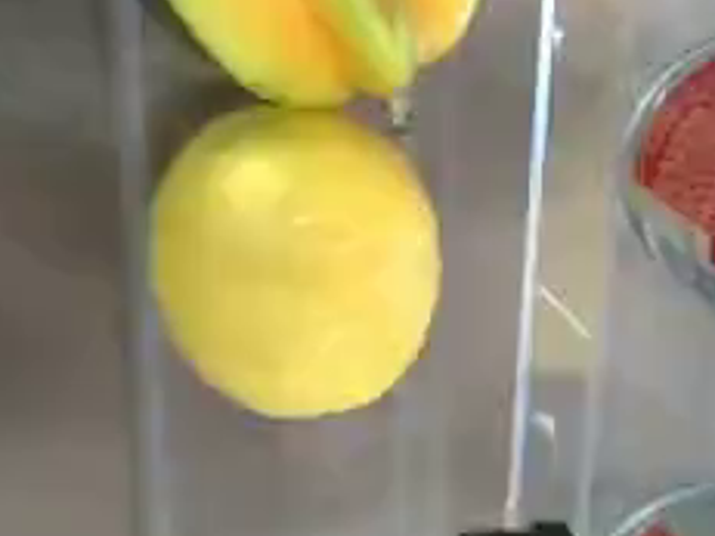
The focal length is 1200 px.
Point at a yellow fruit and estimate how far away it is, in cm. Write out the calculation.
Pixel: (295, 264)
Opposite edges: (295, 109), (295, 416)
Size in the image = 416 − 109 = 307 px
Actual size ≈ 6.8 cm
Depth = focal length × actual size / size in the image = 1200 × 6.8 / 307 = 26.6 cm
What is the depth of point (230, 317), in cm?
25.1
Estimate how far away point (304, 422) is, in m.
0.335
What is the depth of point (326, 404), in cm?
26.6
